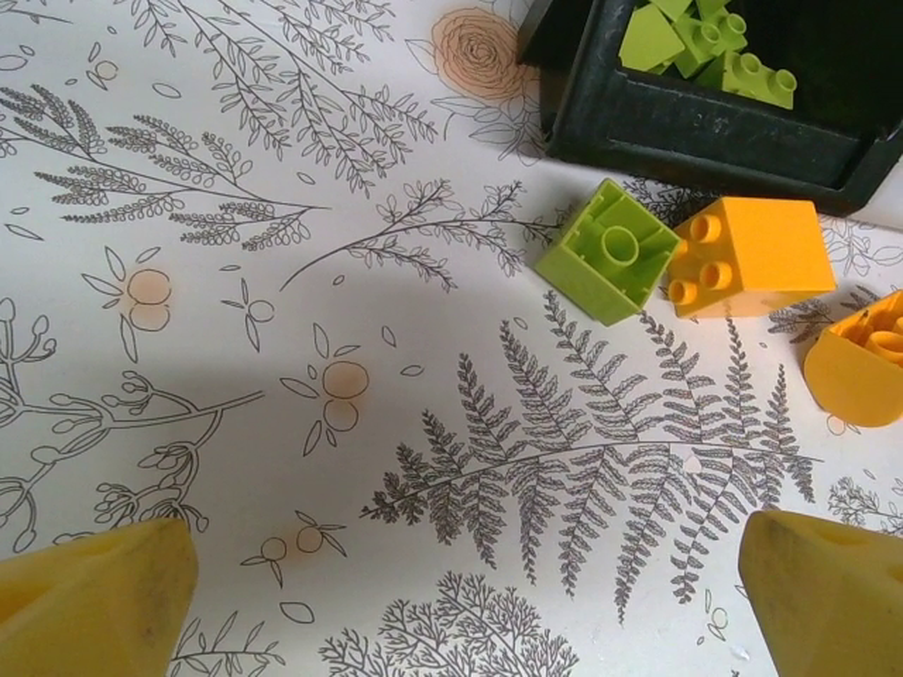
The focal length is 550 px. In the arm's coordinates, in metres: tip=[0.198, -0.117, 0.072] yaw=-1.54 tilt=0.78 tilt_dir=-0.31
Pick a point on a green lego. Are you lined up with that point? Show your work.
Green lego: at (617, 253)
Spot straight below the gripper: (394, 524)
Gap right in the picture ≈ 0.066 m
Gap up in the picture ≈ 0.081 m
Picture right, in the arm's axes = (cos(yaw), sin(yaw)) = (cos(-1.54), sin(-1.54)) = (0.031, -1.000)
Picture up, in the arm's axes = (-sin(yaw), cos(yaw)) = (1.000, 0.031)
Move = gap right * picture right + gap up * picture up = 0.066 * (0.031, -1.000) + 0.081 * (1.000, 0.031) = (0.083, -0.063) m
Target = tip + move = (0.198, -0.117) + (0.083, -0.063) = (0.281, -0.180) m
Length of the move = sqrt(0.083^2 + (-0.063)^2) = 0.104 m
Lined up (within 0.02 m)? 0.104 >= 0.02, so no
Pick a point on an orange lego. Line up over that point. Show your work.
Orange lego: at (744, 257)
Spot straight below the gripper: (394, 524)
Gap right in the picture ≈ 0.100 m
Gap up in the picture ≈ 0.078 m
Picture right, in the arm's axes = (cos(yaw), sin(yaw)) = (cos(-1.54), sin(-1.54)) = (0.031, -1.000)
Picture up, in the arm's axes = (-sin(yaw), cos(yaw)) = (1.000, 0.031)
Move = gap right * picture right + gap up * picture up = 0.100 * (0.031, -1.000) + 0.078 * (1.000, 0.031) = (0.081, -0.098) m
Target = tip + move = (0.198, -0.117) + (0.081, -0.098) = (0.279, -0.215) m
Length of the move = sqrt(0.081^2 + (-0.098)^2) = 0.127 m
Lined up before moving (within 0.02 m)? 0.127 >= 0.02, so no
